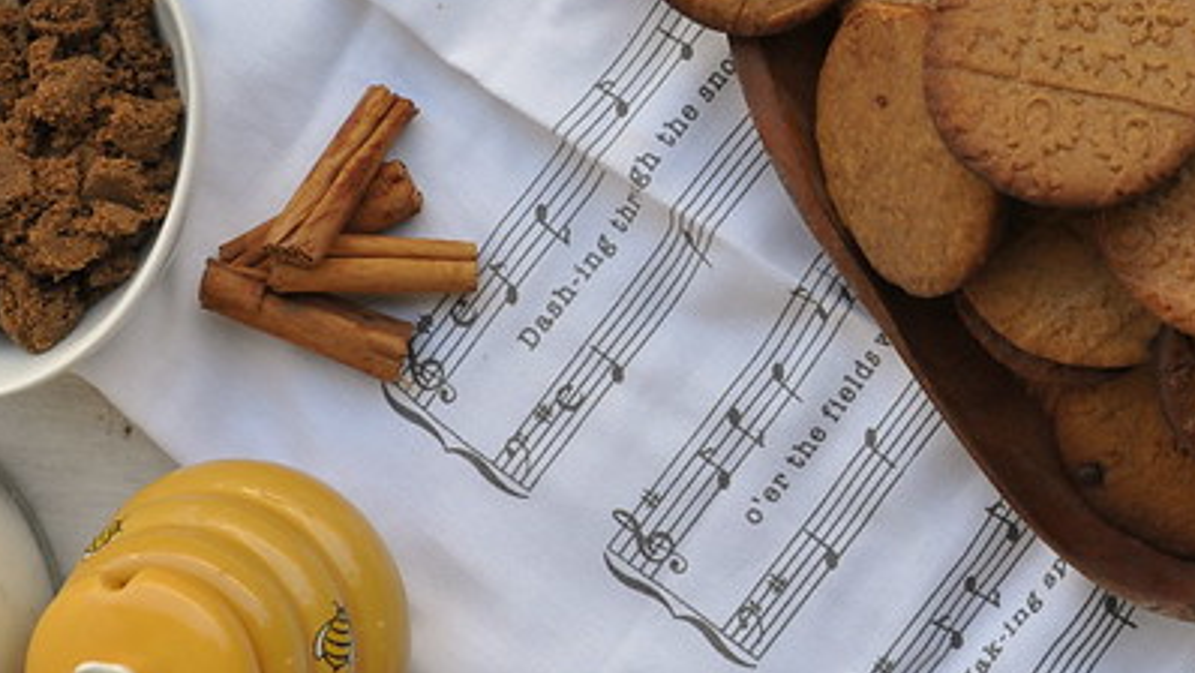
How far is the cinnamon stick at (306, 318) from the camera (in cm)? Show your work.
Endpoints: (199, 286), (409, 357)
True size ≈ 5.9 cm
Apparent size = √((409 - 199)² + (357 - 286)²) = 222 px
Focal length ≈ 2700 px
Depth = focal length · true size / apparent size = 2700 · 5.9 / 222 = 71.8 cm
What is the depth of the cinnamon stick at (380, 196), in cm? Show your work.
Endpoints: (401, 159), (359, 234)
True size ≈ 2.3 cm
Apparent size = √((401 - 359)² + (234 - 159)²) = 86 px
Depth = focal length · true size / apparent size = 2700 · 2.3 / 86 = 72.2 cm
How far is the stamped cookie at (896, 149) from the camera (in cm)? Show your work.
Endpoints: (845, 15), (954, 295)
True size ≈ 7.3 cm
Apparent size = √((954 - 845)² + (295 - 15)²) = 300 px
Depth = focal length · true size / apparent size = 2700 · 7.3 / 300 = 65.7 cm
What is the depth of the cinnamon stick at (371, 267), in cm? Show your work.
Endpoints: (261, 265), (480, 265)
True size ≈ 5.9 cm
Apparent size = 480 - 261 = 219 px
Depth = focal length · true size / apparent size = 2700 · 5.9 / 219 = 72.7 cm
